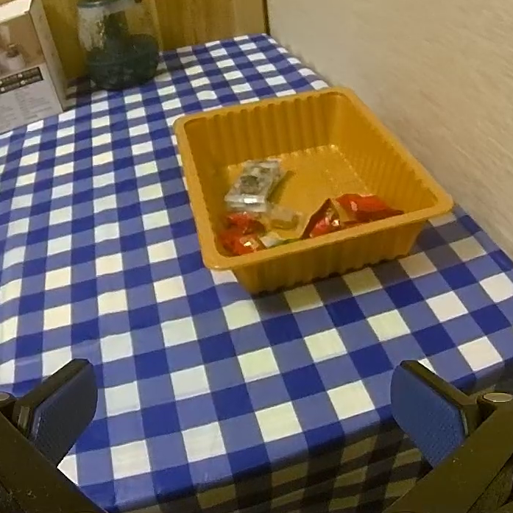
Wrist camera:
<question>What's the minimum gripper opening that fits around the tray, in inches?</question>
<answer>Approximately 8.5in.</answer>
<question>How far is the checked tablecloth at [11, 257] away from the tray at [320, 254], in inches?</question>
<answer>Approximately 13.6in.</answer>
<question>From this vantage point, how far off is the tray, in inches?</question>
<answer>Approximately 17.9in.</answer>
